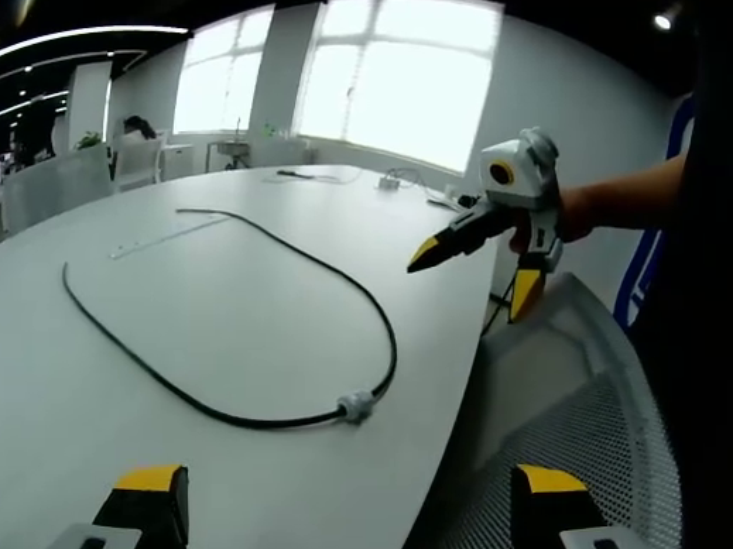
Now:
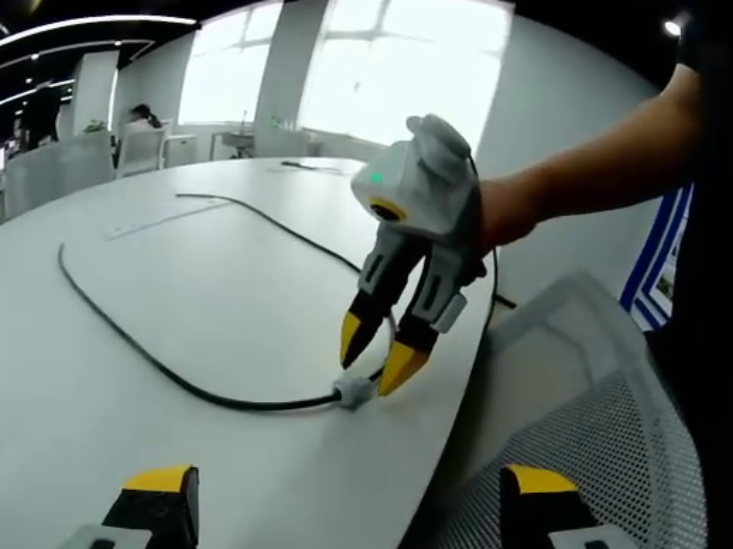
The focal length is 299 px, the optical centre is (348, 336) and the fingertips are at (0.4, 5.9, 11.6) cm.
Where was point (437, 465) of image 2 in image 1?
[437, 471]
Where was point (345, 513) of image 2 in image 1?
[350, 520]
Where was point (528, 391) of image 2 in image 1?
[526, 392]
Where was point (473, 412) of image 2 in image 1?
[474, 416]
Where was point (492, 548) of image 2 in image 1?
[493, 546]
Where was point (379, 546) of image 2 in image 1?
[383, 547]
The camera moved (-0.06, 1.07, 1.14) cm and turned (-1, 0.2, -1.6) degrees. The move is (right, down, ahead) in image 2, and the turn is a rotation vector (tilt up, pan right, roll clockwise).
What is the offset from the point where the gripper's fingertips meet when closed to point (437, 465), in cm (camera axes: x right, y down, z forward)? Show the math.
Same point in image 1: (437, 471)
Lens distortion: too large to triangulate
Depth by eye: about 21.6 cm
Right of the camera: about 7.1 cm
Down from the camera: about 10.3 cm
Offset = (right, down, depth) - fingertips = (7.1, 10.3, 21.6) - (0.4, 5.9, 11.6) = (6.7, 4.4, 10.0) cm
Between the fingers? no
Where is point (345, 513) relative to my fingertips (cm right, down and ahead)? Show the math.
Same point in image 1: (350, 520)
Lens distortion: too large to triangulate
Depth by eye: about 17.2 cm
Right of the camera: about -0.2 cm
Down from the camera: about 11.6 cm
Offset = (right, down, depth) - fingertips = (-0.2, 11.6, 17.2) - (0.4, 5.9, 11.6) = (-0.6, 5.7, 5.6) cm
Between the fingers? no
